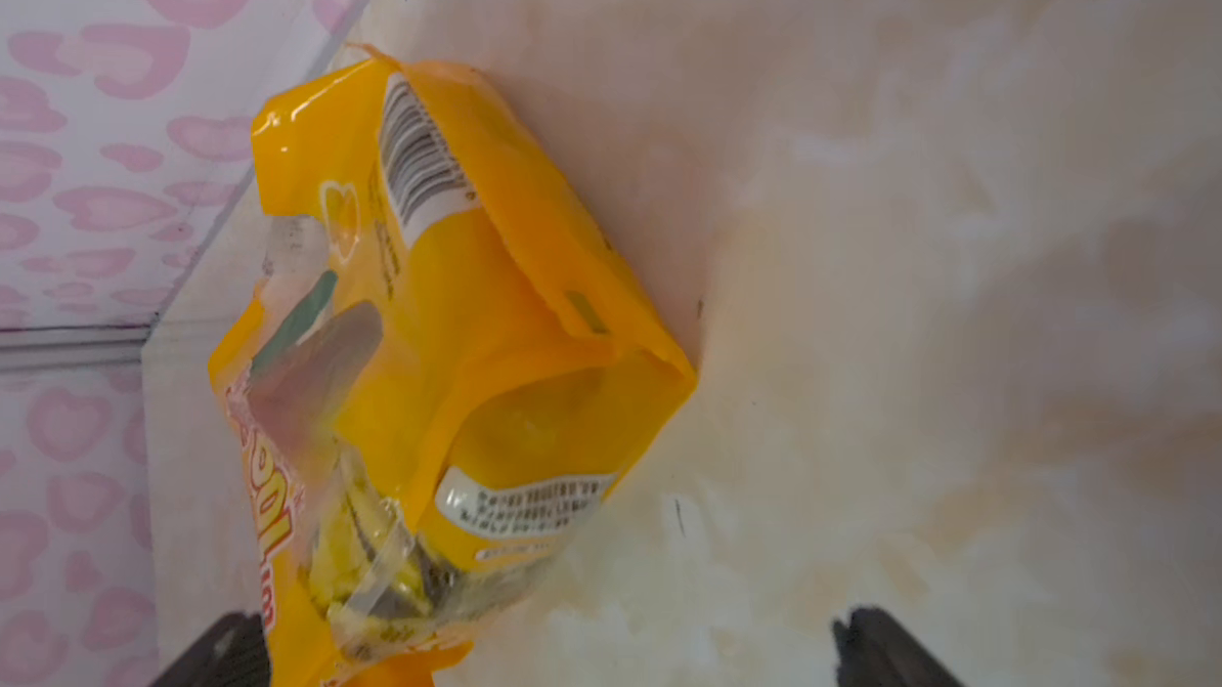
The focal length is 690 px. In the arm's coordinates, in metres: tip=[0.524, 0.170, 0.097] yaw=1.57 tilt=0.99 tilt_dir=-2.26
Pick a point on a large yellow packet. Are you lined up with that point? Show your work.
Large yellow packet: pixel (452, 374)
Going straight down, the gripper lands at: (803, 543)
Gap right in the picture ≈ -0.031 m
Gap up in the picture ≈ 0.034 m
Picture right, in the arm's axes = (cos(yaw), sin(yaw)) = (cos(1.57), sin(1.57)) = (0.001, 1.000)
Picture up, in the arm's axes = (-sin(yaw), cos(yaw)) = (-1.000, 0.001)
Move = gap right × picture right + gap up × picture up = -0.031 × (0.001, 1.000) + 0.034 × (-1.000, 0.001) = (-0.034, -0.031) m
Goal = tip + move = (0.524, 0.170) + (-0.034, -0.031) = (0.490, 0.139) m
Length of the move = √((-0.034)² + (-0.031)²) = 0.046 m
Lined up (within 0.02 m)? 0.046 ≥ 0.02, so no
